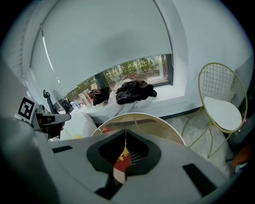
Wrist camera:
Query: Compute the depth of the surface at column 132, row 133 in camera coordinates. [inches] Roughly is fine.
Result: That's 4 inches.
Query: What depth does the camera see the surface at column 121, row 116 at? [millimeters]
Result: Somewhere near 466 millimeters.
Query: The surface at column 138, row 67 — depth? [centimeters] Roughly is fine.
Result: The surface at column 138, row 67 sits about 87 centimeters away.
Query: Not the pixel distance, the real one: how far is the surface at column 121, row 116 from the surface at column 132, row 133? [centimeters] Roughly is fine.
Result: The distance is about 38 centimeters.
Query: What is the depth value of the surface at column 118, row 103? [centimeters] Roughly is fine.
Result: About 59 centimeters from the camera.
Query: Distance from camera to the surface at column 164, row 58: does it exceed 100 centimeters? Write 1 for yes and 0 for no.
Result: 0
